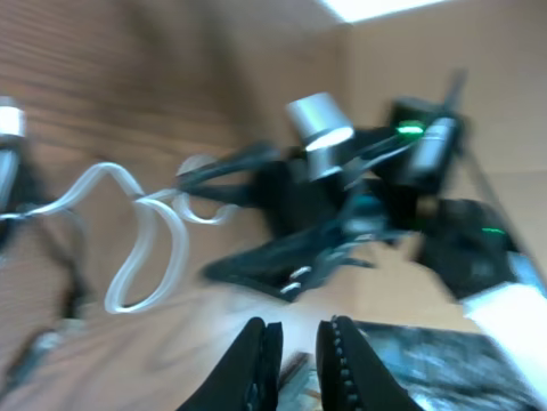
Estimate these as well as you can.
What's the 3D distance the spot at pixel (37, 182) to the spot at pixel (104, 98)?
10.2 centimetres
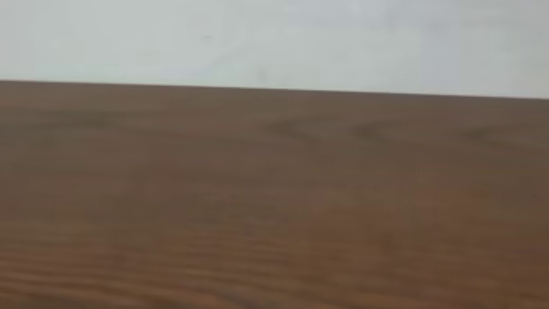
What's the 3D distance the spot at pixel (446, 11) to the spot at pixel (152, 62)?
33.9 centimetres
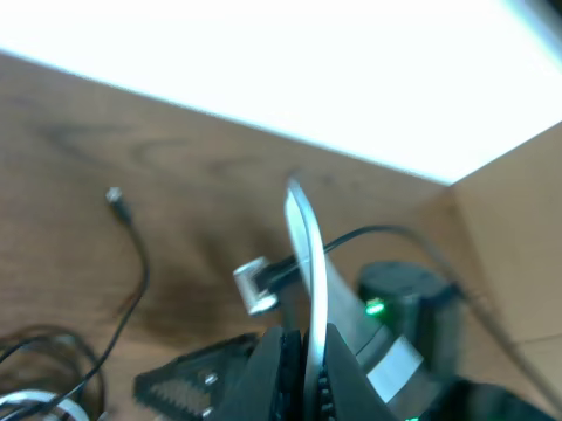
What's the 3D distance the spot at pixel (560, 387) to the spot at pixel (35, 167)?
97.2 centimetres
